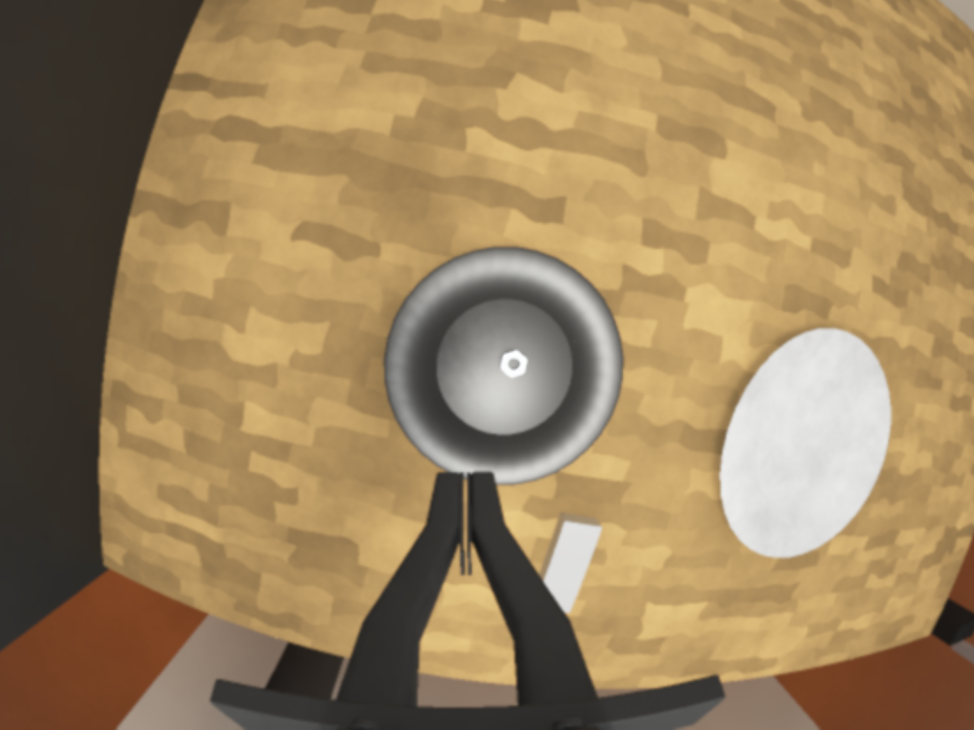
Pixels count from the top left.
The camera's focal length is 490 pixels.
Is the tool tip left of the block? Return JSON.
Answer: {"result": true}
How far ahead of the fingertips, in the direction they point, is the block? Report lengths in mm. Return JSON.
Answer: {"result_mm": 168}
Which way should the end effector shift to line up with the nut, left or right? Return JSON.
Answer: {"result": "right"}
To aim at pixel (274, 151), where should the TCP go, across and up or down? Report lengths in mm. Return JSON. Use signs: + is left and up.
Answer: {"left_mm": 181, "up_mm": 46}
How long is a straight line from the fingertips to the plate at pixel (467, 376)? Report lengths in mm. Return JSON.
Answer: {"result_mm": 295}
